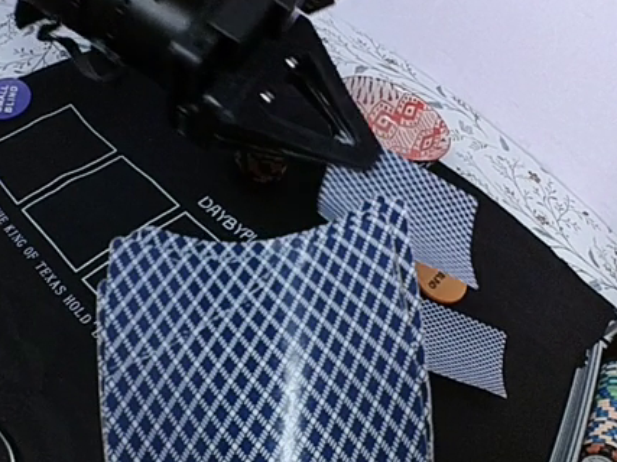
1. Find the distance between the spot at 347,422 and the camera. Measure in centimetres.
7.1 cm.
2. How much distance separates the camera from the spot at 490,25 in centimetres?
53.6 cm.
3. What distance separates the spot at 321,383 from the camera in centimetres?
7.3 cm.
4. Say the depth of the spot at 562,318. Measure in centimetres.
39.9 cm.
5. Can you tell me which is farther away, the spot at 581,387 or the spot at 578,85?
The spot at 578,85.
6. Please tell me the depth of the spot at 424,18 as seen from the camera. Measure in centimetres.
59.1 cm.
